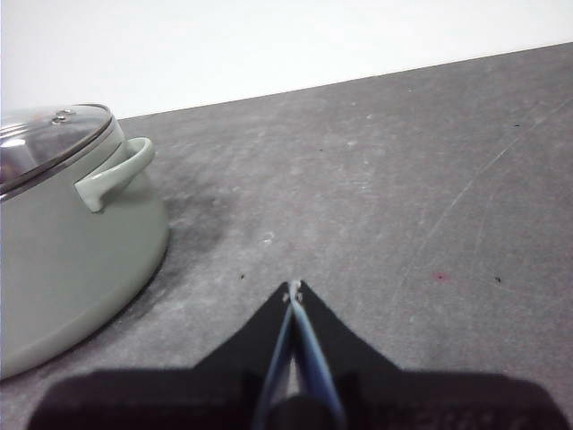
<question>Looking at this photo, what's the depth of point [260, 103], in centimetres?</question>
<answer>About 75.9 cm from the camera.</answer>
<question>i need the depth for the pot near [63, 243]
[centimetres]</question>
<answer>Approximately 27.4 cm.</answer>
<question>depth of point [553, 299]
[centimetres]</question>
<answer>Approximately 25.4 cm.</answer>
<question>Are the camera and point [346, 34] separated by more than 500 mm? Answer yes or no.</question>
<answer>yes</answer>
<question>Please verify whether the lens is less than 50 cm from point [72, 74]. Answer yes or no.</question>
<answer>no</answer>
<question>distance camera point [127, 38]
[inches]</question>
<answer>Estimated at 31.3 in.</answer>
